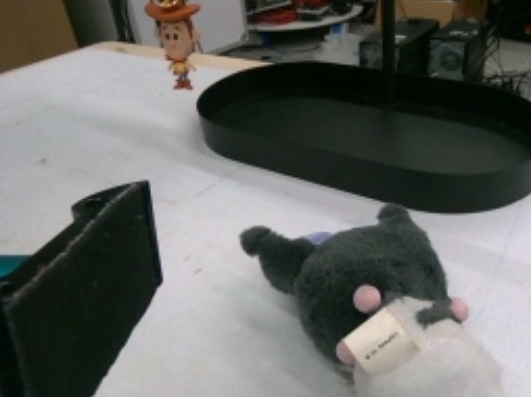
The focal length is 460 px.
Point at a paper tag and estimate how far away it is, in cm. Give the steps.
Position in the image: (381, 343)
Edges: (357, 361), (402, 328)
Apparent size = √((402 - 357)² + (361 - 328)²) = 56 px
True size ≈ 1.7 cm
Depth = focal length × true size / apparent size = 460 × 1.7 / 56 = 14.0 cm
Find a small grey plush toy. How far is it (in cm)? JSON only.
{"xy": [318, 266], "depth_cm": 18.6}
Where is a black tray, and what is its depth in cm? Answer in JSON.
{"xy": [435, 149], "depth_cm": 35.8}
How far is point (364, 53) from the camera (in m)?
1.603
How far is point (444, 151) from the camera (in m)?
0.355
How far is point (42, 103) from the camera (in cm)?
51.5
